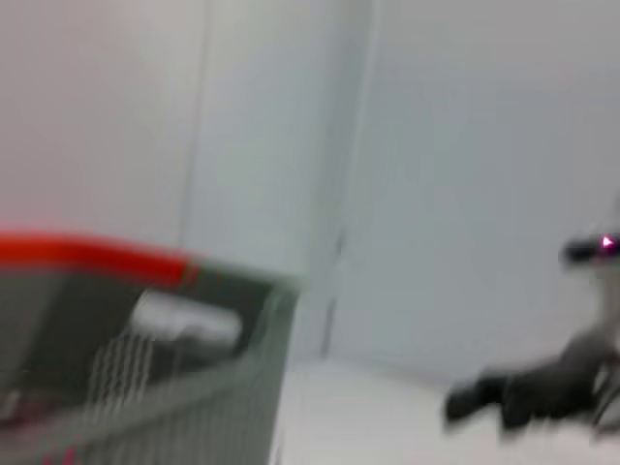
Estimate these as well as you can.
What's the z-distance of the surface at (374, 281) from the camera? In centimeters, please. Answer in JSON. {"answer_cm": 95.8}
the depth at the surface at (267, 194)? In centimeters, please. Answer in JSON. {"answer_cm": 78.2}
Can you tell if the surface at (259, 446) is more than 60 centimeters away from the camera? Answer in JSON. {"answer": false}
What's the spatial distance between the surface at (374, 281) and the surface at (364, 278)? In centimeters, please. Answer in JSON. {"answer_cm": 1.8}
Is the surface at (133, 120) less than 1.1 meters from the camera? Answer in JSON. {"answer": true}
